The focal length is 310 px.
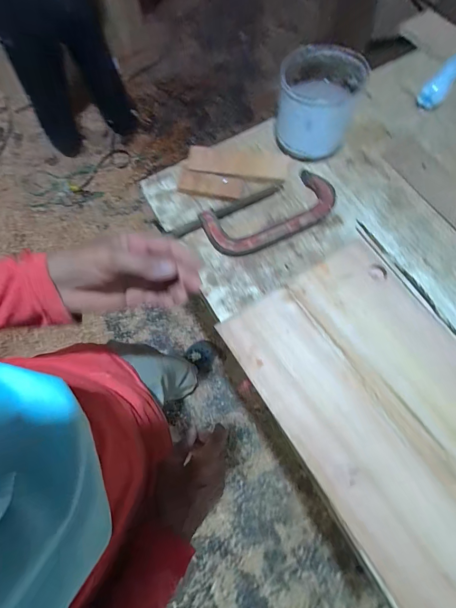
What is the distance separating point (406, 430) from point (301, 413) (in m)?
0.18

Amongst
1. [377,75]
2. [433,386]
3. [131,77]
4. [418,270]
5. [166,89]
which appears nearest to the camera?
[433,386]

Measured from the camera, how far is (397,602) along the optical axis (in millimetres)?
436

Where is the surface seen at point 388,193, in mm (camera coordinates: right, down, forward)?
(356, -245, 683)

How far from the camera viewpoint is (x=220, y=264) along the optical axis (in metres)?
0.64

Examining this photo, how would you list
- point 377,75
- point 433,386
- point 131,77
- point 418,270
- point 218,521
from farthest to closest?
1. point 131,77
2. point 218,521
3. point 377,75
4. point 418,270
5. point 433,386

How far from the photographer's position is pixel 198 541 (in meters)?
1.18

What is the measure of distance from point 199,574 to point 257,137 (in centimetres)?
146.9

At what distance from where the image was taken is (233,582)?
3.729 feet

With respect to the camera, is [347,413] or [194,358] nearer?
[347,413]

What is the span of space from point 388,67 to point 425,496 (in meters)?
1.00

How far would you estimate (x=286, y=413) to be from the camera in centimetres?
52.1

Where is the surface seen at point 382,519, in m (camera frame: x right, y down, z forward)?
(0.238, 0.332, 0.474)

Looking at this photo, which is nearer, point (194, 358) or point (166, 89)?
point (194, 358)

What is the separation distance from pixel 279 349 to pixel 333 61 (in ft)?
1.94

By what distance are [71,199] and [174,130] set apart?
0.72 m

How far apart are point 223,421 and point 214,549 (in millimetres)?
461

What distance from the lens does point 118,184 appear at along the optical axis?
184.0cm

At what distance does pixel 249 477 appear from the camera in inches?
49.54

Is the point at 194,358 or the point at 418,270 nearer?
the point at 418,270

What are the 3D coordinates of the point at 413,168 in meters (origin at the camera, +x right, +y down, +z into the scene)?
(0.422, -0.309, 0.700)

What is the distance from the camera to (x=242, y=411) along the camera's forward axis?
1339mm

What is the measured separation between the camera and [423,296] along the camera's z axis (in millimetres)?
604
